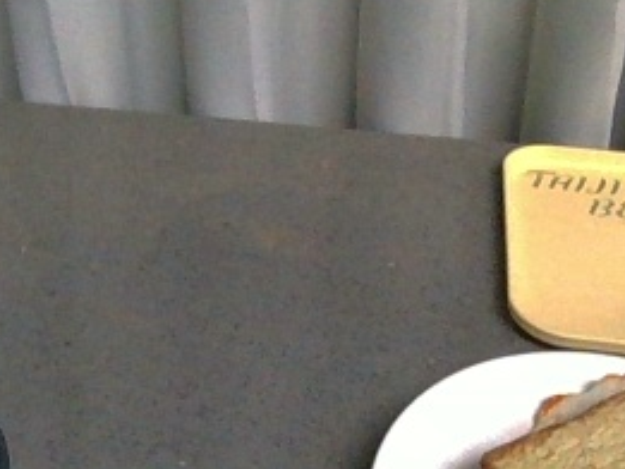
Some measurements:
Q: closest to cam between the surface at x=207, y=1 and the surface at x=73, y=388?
A: The closer one is the surface at x=73, y=388.
Q: closest to cam between the surface at x=264, y=130 and the surface at x=295, y=218?
A: The closer one is the surface at x=295, y=218.
Q: So how far away from us is the surface at x=104, y=65 in this picture, in cm?
A: 72.2 cm.
Q: how far away is the surface at x=599, y=132 from the camera in this shot
Use cm.
A: Looks like 69.8 cm.
Q: Camera-to-surface at x=281, y=70 range, in cm?
A: Roughly 71.2 cm.
Q: How far is the surface at x=599, y=132 away from the surface at x=104, y=65, in cm?
A: Best guess: 37.0 cm.
